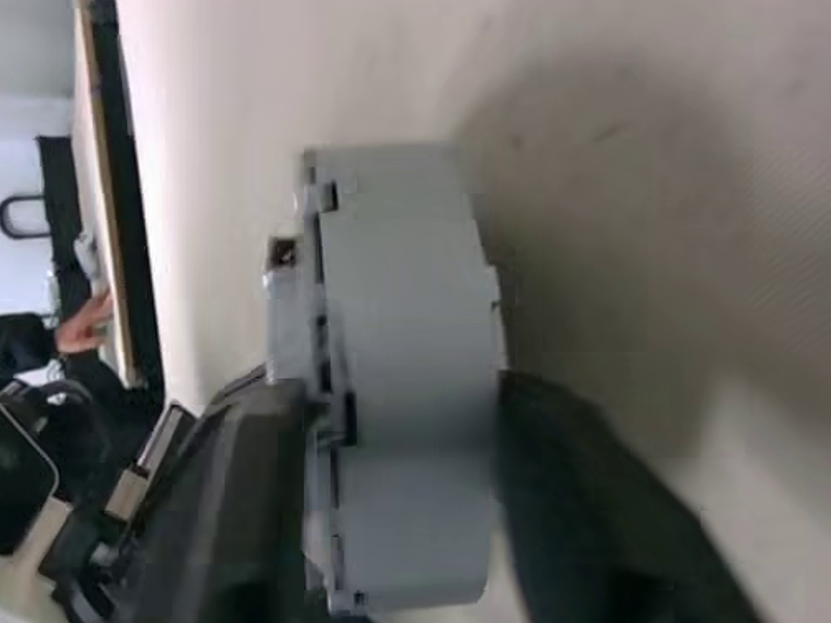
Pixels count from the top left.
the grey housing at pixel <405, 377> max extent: 3.1 inches
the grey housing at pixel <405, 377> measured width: 1.1 inches
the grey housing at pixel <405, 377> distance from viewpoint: 3.5 inches
